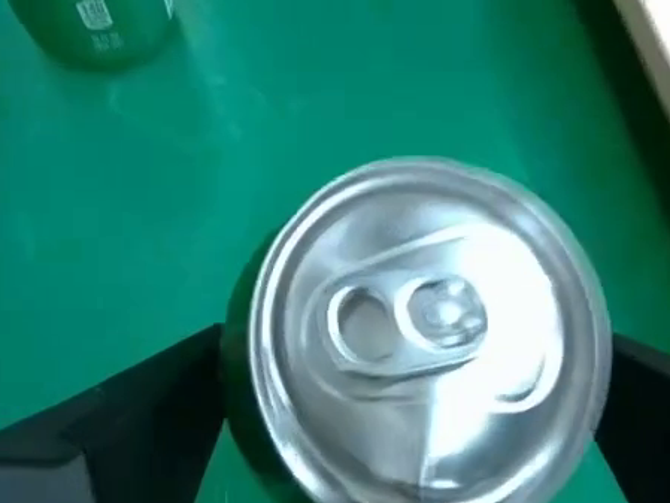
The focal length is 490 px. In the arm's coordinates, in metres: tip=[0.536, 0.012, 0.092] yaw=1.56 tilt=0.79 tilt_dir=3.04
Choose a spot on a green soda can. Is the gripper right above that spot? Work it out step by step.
Green soda can: pixel (423, 351)
Going straight down, the gripper lands at: (411, 346)
Gap right in the picture ≈ -0.005 m (as if seen from straight overhead; perspective puts the point's pixel right of the landing spot)
Gap up in the picture ≈ -0.011 m
Picture right, in the arm's axes = (cos(yaw), sin(yaw)) = (cos(1.56), sin(1.56)) = (0.011, 1.000)
Picture up, in the arm's axes = (-sin(yaw), cos(yaw)) = (-1.000, 0.011)
Move = gap right × picture right + gap up × picture up = -0.005 × (0.011, 1.000) + (-0.011) × (-1.000, 0.011) = (0.011, -0.005) m
Goal = tip + move = (0.536, 0.012) + (0.011, -0.005) = (0.547, 0.007) m
Length of the move = √(0.011² + (-0.005)²) = 0.012 m
Lined up (within 0.02 m)? 0.012 < 0.02, so yes
